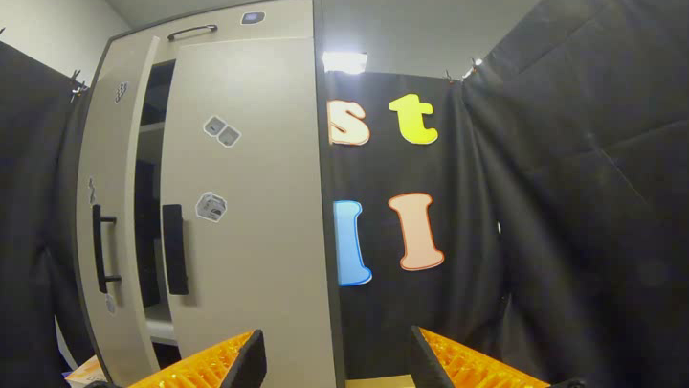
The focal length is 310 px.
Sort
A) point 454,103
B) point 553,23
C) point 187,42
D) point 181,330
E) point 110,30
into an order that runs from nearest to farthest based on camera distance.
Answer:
point 181,330
point 187,42
point 553,23
point 454,103
point 110,30

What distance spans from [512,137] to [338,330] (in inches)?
35.48

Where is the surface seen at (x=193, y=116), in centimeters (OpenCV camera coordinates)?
(-24.5, -14.6, 44.4)

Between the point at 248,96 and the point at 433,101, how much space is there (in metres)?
0.955

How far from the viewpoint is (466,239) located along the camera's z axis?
103.2 cm

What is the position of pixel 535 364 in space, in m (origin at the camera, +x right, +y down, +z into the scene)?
(0.660, 0.648, 0.738)

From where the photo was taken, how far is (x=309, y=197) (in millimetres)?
456

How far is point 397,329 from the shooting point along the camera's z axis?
93.3 cm

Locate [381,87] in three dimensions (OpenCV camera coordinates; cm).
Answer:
(15.5, -50.0, 119.7)

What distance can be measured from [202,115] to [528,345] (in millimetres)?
1204

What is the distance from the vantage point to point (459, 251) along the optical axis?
102.7 centimetres

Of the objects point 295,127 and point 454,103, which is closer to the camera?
point 295,127

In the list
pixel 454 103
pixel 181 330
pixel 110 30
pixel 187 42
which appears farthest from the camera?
pixel 110 30

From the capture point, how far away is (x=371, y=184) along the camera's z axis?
1.050 metres

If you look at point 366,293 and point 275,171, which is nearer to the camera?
point 275,171

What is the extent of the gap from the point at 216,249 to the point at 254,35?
1.604 feet

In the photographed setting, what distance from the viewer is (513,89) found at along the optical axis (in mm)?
894

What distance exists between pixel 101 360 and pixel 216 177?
51.4 centimetres

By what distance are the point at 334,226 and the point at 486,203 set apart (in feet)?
2.655

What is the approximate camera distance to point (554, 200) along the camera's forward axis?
0.753 metres

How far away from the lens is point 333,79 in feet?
3.888

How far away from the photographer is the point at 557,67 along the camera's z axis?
673mm

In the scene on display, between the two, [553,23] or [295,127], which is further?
[553,23]
